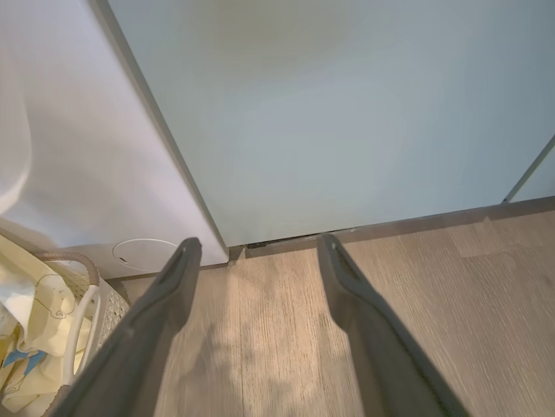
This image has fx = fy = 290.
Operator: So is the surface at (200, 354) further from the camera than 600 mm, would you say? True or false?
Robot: false
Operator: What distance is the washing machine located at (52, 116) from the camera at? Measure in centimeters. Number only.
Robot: 22.0
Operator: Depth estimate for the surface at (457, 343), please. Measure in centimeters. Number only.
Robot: 40.0
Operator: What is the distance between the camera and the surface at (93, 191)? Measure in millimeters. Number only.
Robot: 296
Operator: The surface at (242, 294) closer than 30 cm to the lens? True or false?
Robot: false
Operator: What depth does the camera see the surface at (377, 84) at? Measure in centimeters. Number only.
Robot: 23.9
